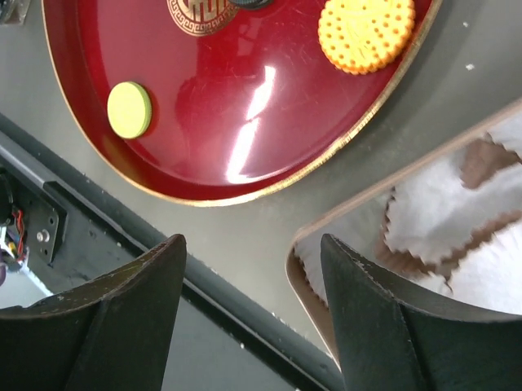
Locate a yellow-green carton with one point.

no yellow-green carton visible

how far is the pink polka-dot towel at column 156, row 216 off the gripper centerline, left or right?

no pink polka-dot towel visible

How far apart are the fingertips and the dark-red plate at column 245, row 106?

about 105 mm

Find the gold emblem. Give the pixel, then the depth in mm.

column 204, row 12, 218 mm

